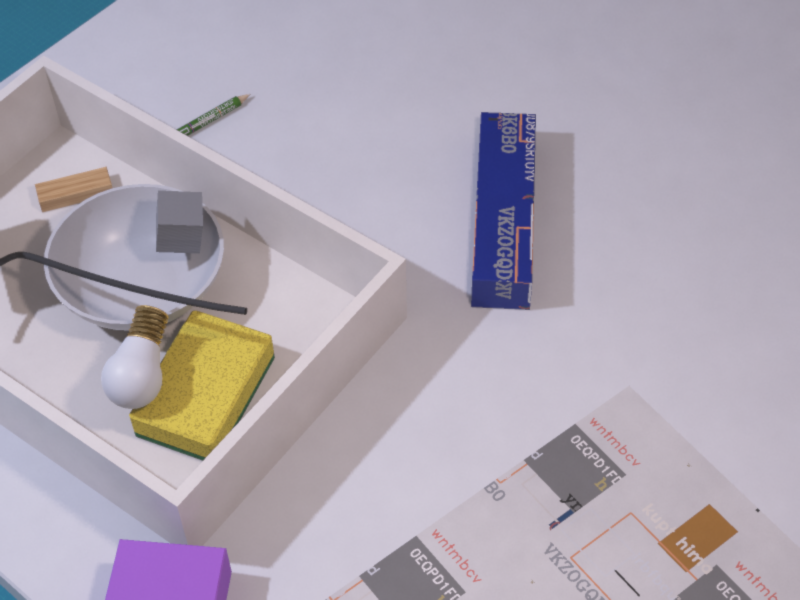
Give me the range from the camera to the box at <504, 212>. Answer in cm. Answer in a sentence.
Measured from the camera, the box at <504, 212> is 118.8 cm away.
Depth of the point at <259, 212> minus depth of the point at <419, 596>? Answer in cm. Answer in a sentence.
The depth gap between the point at <419, 596> and the farther point at <259, 212> is 15.7 cm.
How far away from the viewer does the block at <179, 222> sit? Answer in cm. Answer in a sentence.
The image puts the block at <179, 222> at a depth of 114.5 cm.
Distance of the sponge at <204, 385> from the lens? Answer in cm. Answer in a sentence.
The distance from the camera to the sponge at <204, 385> is 109.7 cm.
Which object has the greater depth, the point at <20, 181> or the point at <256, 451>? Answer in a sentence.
Of the pair the point at <20, 181> and the point at <256, 451>, the one farther out is the point at <20, 181>.
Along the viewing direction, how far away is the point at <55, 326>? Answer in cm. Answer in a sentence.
Seen from the camera, the point at <55, 326> lies at a depth of 116.9 cm.
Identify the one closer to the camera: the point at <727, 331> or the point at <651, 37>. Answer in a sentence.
Of the point at <727, 331> and the point at <651, 37>, nearest the camera position is the point at <727, 331>.
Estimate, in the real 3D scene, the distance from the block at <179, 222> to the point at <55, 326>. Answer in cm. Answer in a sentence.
Measured in 3D, the distance from the block at <179, 222> to the point at <55, 326> is 13.3 cm.
